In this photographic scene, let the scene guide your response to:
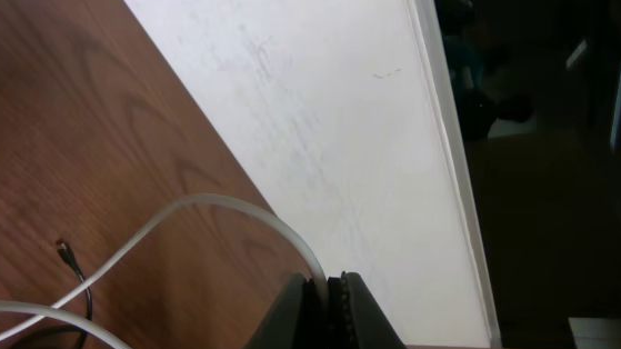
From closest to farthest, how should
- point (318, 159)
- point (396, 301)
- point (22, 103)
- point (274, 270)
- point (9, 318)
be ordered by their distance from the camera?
point (9, 318) → point (22, 103) → point (318, 159) → point (274, 270) → point (396, 301)

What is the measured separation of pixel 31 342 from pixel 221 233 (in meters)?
0.284

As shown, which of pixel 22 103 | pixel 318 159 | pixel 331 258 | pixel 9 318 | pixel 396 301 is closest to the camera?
pixel 9 318

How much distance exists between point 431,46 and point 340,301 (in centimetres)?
43.6

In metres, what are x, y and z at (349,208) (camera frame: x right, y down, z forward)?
(0.074, 0.064, 0.683)

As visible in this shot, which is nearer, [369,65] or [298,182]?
[369,65]

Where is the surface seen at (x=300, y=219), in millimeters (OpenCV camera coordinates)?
(-19, 92, 746)

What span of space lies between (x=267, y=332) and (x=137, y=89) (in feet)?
1.632

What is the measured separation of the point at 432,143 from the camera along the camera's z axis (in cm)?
53.3

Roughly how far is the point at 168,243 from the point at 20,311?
178mm

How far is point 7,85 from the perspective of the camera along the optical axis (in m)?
0.356

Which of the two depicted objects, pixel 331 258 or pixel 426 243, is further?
pixel 331 258

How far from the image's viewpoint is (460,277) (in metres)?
0.763

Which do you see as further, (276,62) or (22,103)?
(276,62)

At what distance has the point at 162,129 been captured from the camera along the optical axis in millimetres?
519

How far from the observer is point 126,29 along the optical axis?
1.581 feet

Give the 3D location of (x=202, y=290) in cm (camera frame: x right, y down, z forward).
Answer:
(-16.0, 17.3, 54.9)

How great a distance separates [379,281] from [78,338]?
2.031 feet

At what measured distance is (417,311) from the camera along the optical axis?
913 mm

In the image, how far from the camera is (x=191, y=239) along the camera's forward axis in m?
0.541

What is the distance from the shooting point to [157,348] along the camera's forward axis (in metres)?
0.466

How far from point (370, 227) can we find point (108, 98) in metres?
0.491

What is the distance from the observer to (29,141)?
0.366 m
